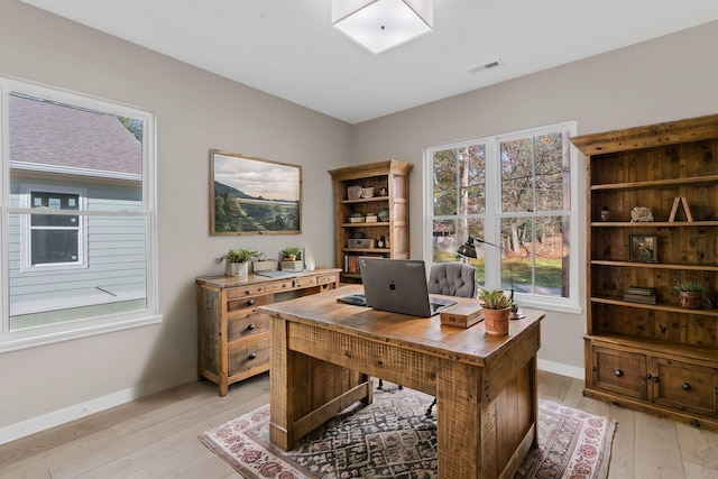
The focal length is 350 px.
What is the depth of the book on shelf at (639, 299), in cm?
270.0
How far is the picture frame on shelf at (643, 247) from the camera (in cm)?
273.0
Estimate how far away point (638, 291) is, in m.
2.727
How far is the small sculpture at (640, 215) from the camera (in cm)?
266.2
